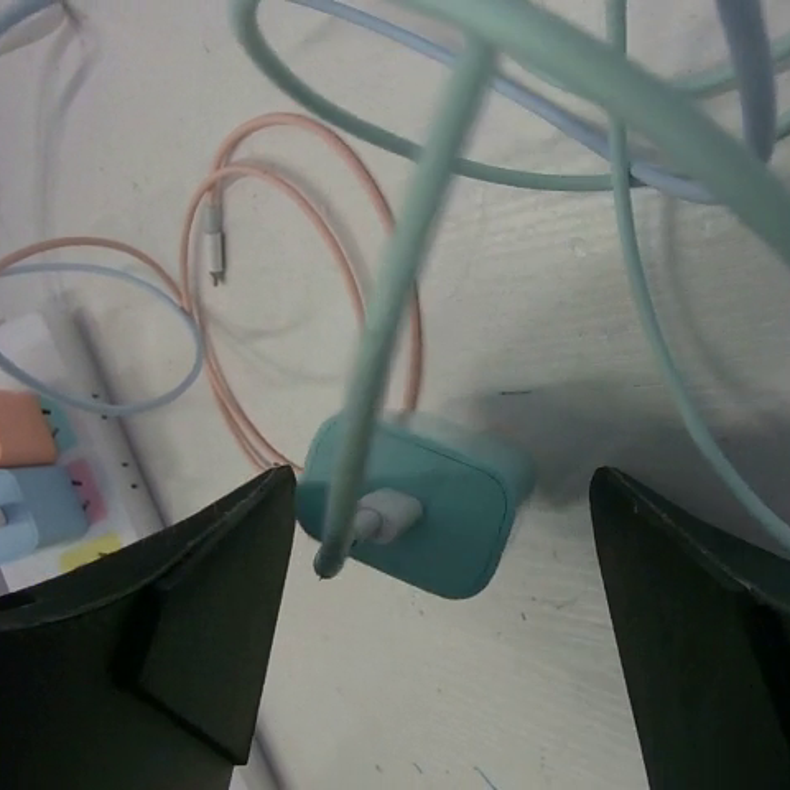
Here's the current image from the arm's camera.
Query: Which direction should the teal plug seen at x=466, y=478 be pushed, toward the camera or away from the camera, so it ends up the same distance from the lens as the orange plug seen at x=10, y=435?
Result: away from the camera
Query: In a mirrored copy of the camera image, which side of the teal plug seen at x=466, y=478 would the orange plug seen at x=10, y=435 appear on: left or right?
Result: right
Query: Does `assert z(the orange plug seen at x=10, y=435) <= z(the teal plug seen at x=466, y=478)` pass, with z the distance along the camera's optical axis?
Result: no
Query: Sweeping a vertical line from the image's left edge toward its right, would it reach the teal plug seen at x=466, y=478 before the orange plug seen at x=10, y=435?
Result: no
